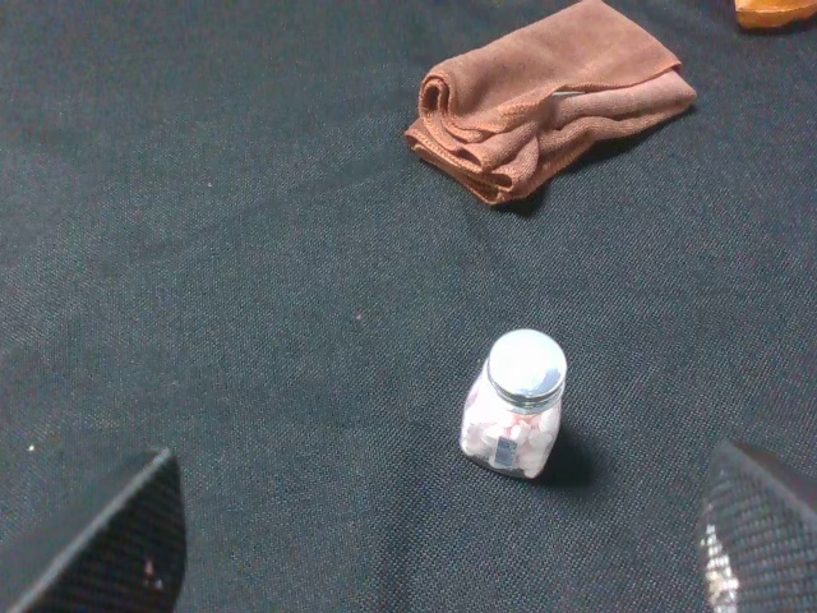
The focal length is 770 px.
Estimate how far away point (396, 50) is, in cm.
52.9
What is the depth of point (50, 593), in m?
0.082
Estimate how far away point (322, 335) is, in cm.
40.9
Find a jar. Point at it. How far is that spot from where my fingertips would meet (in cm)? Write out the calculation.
Where the fingertips would meet: at (436, 500), depth ~ 12.4 cm
Jar: at (512, 414), depth ~ 31.0 cm
Ahead = object depth - fingertip depth = 31.0 - 12.4 = 18.6 cm
Right of the fingertips ~ 3.6 cm
Down from the fingertips ~ 1.1 cm
Straight-line distance = sqrt(ahead**2 + right**2 + down**2) = sqrt(18.6**2 + 3.6**2 + 1.1**2) = 19.0 cm
